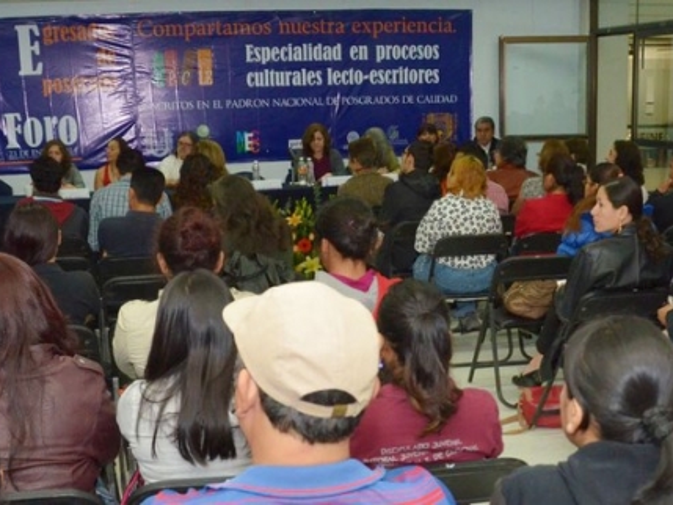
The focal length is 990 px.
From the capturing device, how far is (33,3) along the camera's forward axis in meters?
9.09

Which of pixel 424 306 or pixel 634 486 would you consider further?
pixel 424 306

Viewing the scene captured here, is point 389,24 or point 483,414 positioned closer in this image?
point 483,414

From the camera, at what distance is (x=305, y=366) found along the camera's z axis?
1215 millimetres

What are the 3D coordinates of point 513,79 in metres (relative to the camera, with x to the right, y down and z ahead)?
(1.74, -1.70, 9.65)

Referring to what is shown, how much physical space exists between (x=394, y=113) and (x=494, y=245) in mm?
5342

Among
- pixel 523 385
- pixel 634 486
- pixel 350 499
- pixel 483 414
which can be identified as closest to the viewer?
pixel 350 499

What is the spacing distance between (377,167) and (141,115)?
3931 mm

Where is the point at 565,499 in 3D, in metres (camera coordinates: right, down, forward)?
(0.35, 0.38, 1.51)

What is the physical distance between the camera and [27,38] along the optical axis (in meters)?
9.13

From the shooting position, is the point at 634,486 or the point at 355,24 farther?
the point at 355,24

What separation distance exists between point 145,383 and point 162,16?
7.58 meters

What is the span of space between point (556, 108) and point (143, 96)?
13.0 feet

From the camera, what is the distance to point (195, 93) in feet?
30.9

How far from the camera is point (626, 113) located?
9339 millimetres

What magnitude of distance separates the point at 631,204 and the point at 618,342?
2377 millimetres

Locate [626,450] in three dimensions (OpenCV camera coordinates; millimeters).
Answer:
(435, 297, 1466)

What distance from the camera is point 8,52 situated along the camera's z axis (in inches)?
361

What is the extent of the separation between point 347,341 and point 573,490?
504 millimetres

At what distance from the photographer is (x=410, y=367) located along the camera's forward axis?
85.7 inches

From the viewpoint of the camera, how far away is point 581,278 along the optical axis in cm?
370

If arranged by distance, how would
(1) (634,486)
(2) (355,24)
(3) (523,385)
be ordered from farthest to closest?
1. (2) (355,24)
2. (3) (523,385)
3. (1) (634,486)

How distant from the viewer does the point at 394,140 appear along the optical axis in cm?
981
